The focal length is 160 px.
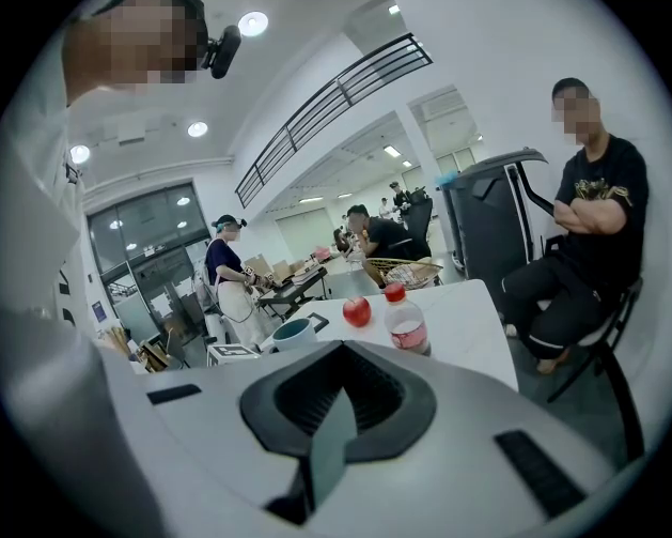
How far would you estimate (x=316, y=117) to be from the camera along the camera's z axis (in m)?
2.462

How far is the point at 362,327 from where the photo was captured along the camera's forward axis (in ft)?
1.393

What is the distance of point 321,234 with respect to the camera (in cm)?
719.5

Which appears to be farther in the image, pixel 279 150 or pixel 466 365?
pixel 279 150

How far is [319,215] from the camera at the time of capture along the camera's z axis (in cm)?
723.7

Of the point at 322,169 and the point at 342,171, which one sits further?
the point at 342,171

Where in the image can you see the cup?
(293, 334)

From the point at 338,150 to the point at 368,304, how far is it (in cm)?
328.7

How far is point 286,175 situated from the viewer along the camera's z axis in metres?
3.302

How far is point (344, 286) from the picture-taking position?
3.029m

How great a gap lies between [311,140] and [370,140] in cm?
125.3

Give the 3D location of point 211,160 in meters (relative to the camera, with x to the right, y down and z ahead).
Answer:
(-4.000, -3.380, 3.790)

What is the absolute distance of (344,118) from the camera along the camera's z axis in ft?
6.931

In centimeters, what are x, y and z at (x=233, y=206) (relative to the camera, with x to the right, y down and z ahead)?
(-341.2, -203.0, 465.0)

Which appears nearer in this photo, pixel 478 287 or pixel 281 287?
pixel 478 287

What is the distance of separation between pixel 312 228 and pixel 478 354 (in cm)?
718.5

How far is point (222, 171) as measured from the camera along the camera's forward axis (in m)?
4.320

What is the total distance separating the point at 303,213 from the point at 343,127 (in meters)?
4.846
